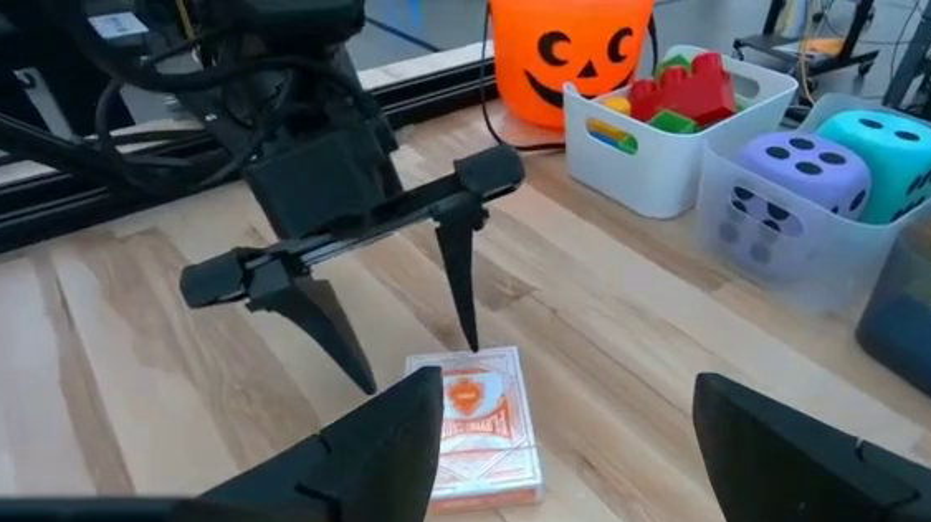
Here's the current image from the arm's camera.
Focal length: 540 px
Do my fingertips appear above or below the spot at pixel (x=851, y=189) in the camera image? below
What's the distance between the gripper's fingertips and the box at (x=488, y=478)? 16.7 centimetres
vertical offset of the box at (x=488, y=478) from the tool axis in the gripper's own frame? down 11.7 centimetres
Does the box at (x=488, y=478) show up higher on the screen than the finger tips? no
